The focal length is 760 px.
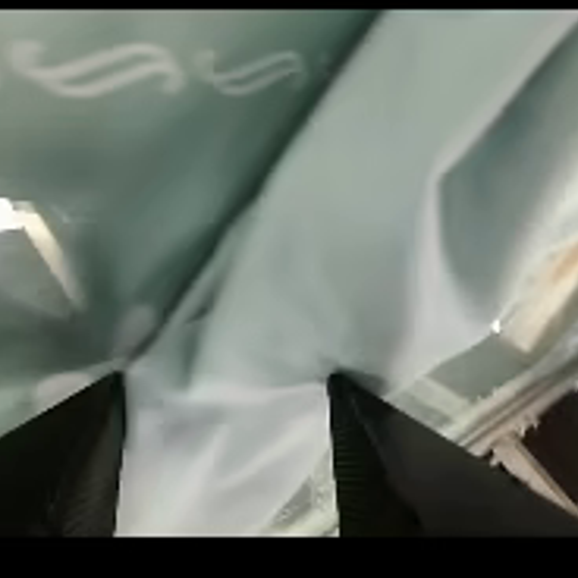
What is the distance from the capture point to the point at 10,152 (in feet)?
0.384

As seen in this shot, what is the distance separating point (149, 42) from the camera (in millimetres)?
123

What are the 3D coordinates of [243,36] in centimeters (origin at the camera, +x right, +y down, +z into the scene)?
(-0.8, -4.6, 13.6)

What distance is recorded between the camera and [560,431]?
684 mm

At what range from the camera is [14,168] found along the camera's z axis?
11.9 centimetres

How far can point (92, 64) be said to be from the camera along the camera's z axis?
0.118m

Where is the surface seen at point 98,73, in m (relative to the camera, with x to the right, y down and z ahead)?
(-0.031, -0.035, 0.120)

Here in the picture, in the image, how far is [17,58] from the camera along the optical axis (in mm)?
108

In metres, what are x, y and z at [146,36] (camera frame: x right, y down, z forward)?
(-0.023, -0.041, 0.122)

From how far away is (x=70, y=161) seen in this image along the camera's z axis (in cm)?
12.7

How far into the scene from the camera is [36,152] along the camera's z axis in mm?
120

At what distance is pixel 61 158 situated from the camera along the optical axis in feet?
0.409
